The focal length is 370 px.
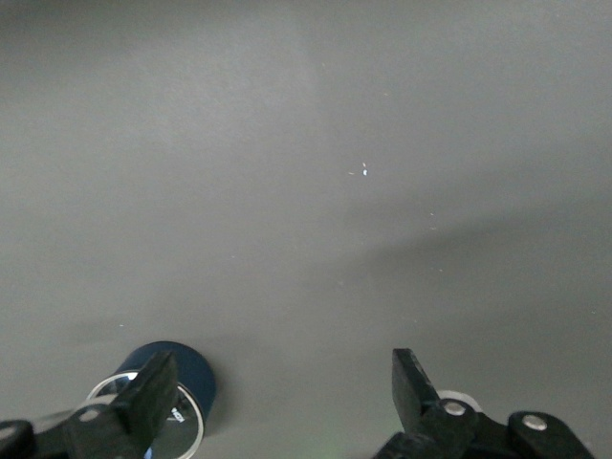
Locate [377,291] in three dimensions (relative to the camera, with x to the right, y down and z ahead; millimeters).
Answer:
(102, 86, 554)

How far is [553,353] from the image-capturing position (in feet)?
1.869

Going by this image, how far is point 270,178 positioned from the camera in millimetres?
515

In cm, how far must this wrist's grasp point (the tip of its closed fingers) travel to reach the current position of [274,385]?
48.1

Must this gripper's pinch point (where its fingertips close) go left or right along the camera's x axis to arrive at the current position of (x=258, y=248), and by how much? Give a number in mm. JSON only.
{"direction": "left", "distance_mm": 63}

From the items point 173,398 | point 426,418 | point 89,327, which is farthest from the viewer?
point 89,327

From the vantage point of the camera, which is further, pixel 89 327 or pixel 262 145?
pixel 89 327

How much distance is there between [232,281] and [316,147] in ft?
0.766

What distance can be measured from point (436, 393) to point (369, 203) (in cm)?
41.4

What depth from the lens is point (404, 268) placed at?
54.3cm

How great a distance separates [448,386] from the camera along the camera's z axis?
0.593 m

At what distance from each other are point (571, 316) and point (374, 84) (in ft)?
1.480

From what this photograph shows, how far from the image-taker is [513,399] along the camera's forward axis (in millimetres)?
594

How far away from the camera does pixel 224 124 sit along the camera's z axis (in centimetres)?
49.8

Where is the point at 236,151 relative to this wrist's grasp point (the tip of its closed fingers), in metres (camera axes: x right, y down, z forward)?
(-0.089, -0.175, 0.343)

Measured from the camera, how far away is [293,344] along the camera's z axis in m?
0.584

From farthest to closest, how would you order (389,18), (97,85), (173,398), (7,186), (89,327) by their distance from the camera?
(89,327)
(7,186)
(97,85)
(389,18)
(173,398)

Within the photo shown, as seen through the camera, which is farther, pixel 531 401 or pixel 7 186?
pixel 531 401

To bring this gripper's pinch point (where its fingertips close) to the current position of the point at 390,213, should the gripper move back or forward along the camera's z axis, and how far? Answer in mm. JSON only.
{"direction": "forward", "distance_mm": 358}

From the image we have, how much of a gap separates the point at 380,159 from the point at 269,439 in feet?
1.646

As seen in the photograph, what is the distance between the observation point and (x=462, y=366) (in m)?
0.582

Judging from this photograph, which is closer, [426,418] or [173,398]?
[426,418]

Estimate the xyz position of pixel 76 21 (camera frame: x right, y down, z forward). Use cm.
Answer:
(-29.9, -27.2, 47.1)

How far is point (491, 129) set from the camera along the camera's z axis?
1.597 feet

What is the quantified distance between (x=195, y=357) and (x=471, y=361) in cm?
43.6

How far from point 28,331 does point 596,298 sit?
2.896 ft

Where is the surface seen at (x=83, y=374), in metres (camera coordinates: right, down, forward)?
(-0.375, 0.234, 0.612)
